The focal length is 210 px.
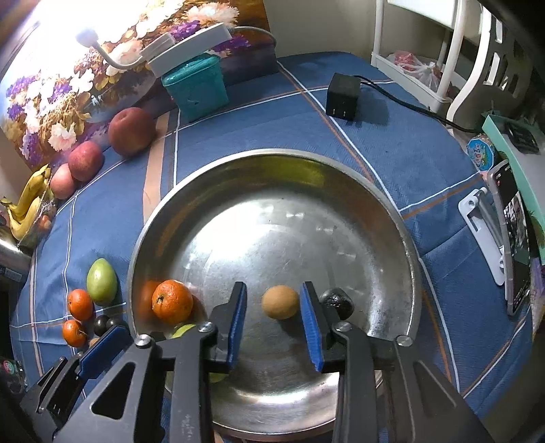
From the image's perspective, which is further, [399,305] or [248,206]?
[248,206]

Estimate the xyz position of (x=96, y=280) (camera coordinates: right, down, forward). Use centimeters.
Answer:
(-17.8, 4.7, 15.4)

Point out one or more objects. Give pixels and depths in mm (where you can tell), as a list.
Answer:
- dark plum (337,301)
- steel bowl (391,211): 138 mm
- brown kiwi (279,302): 136 mm

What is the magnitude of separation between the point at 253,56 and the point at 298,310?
0.37 meters

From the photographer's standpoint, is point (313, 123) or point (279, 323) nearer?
point (279, 323)

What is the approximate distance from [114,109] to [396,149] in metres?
0.44

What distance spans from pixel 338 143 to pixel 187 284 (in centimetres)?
21.2

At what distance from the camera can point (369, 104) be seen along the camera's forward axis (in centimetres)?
23.1

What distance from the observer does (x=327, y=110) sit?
0.22 m

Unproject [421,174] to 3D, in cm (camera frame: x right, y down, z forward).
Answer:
(16.6, -6.7, 18.1)

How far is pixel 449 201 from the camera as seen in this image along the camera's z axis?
0.17 meters

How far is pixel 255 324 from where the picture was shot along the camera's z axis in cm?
15.5

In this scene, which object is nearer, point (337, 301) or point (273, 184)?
point (337, 301)

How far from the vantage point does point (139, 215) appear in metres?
0.20

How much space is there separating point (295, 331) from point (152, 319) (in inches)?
4.78

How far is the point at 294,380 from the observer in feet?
0.44

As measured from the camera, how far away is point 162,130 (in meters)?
0.27

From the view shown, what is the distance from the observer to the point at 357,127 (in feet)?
0.70
